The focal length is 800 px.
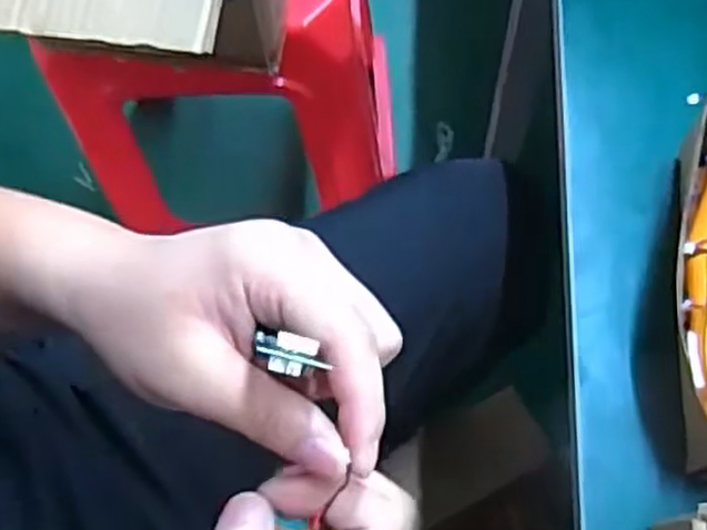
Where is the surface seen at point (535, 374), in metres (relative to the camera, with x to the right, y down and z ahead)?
(0.233, 0.140, 0.989)

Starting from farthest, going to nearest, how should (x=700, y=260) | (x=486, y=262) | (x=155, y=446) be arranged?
(x=486, y=262) → (x=155, y=446) → (x=700, y=260)

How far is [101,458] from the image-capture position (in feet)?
1.583

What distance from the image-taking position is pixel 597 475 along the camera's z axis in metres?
0.404

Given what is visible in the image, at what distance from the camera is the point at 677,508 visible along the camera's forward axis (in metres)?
0.393

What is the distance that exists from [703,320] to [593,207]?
0.382 feet

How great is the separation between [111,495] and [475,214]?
0.344 metres

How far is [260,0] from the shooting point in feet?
2.114

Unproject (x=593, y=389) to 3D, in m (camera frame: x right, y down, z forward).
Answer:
(0.130, 0.068, 0.417)

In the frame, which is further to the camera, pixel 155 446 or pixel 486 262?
pixel 486 262

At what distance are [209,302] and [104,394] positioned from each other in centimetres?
25.4

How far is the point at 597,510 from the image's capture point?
401mm

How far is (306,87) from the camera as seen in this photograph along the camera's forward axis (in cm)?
81.5

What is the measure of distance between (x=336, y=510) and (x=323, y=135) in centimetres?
59.8

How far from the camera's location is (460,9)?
1781mm

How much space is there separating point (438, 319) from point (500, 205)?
0.105m

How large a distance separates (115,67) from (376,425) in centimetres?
65.0

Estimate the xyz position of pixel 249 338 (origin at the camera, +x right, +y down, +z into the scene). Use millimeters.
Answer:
(-36, 27, 289)

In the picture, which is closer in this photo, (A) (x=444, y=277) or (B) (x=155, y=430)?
(B) (x=155, y=430)

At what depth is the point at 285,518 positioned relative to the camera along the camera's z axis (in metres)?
0.291

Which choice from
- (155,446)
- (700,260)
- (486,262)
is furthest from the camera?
(486,262)

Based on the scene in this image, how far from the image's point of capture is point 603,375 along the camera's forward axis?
422 mm
